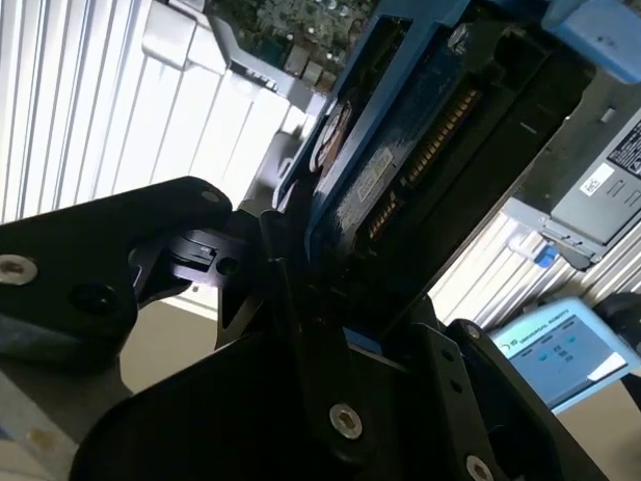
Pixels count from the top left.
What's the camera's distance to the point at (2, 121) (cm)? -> 46.8 cm
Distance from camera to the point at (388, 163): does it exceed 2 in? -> Yep
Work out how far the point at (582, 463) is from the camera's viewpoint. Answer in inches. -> 3.3 in
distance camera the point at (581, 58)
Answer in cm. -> 7.5 cm
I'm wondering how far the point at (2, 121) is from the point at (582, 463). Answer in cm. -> 59.7 cm
